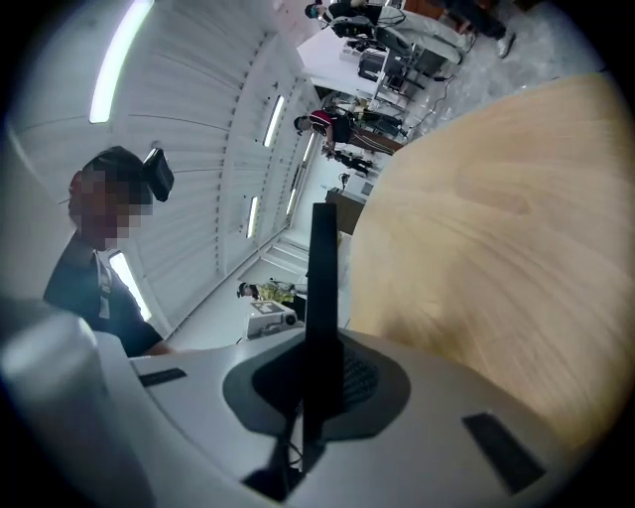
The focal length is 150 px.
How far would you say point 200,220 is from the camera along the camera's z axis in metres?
2.274

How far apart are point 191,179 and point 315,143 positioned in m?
4.768

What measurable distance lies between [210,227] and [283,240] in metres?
3.098

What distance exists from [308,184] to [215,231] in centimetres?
391.0

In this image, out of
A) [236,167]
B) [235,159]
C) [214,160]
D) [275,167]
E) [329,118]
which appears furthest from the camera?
[275,167]

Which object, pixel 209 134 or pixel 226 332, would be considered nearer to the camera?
pixel 209 134

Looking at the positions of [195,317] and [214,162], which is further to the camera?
[195,317]

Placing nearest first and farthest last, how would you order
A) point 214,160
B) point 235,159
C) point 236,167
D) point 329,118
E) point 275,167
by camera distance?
point 329,118
point 214,160
point 235,159
point 236,167
point 275,167

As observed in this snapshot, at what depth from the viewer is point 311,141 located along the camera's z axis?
15.958 ft

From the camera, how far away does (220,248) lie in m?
3.025

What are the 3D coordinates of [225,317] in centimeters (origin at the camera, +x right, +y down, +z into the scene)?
(-201.2, 136.5, 267.9)

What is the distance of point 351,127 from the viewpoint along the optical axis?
158.8 cm

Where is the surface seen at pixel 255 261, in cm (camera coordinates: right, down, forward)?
(-212.5, 29.6, 457.5)

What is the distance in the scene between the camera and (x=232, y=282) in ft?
11.442

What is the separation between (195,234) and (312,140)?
509.8 centimetres

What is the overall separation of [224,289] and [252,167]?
305.0 cm

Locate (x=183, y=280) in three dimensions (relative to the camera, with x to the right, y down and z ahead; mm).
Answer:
(-2614, 531, 2194)

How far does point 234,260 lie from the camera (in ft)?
12.923

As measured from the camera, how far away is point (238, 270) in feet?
12.790

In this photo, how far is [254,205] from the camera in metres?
3.403

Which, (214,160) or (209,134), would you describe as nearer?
(209,134)

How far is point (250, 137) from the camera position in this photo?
8.375 feet

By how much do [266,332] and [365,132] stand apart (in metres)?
2.296
